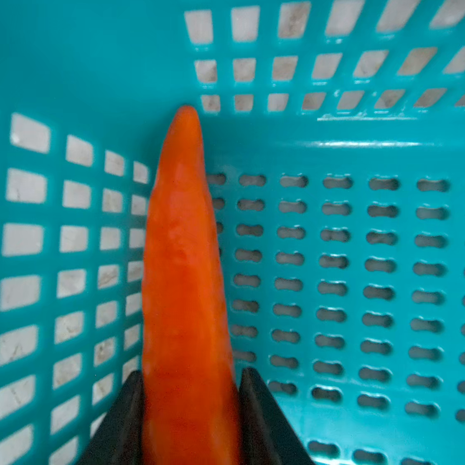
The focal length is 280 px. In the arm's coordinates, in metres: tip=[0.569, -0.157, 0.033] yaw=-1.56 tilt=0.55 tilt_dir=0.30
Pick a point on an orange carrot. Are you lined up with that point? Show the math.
Orange carrot: at (192, 432)
Where the gripper would land: (189, 390)
Offset right in the image ~ 0.005 m
Offset up in the image ~ 0.000 m
Image right, in the arm's axes = (cos(yaw), sin(yaw)) = (cos(-1.56), sin(-1.56)) = (0.011, -1.000)
Image up, in the arm's axes = (-sin(yaw), cos(yaw)) = (1.000, 0.011)
Move = offset right * image right + offset up * image up = 0.005 * (0.011, -1.000) + 0.000 * (1.000, 0.011) = (0.000, -0.005) m
New position = tip + move = (0.569, -0.157) + (0.000, -0.005) = (0.569, -0.162) m
Length of the move = sqrt(0.000**2 + (-0.005)**2) = 0.005 m
Lined up (within 0.02 m)? 0.005 < 0.02, so yes
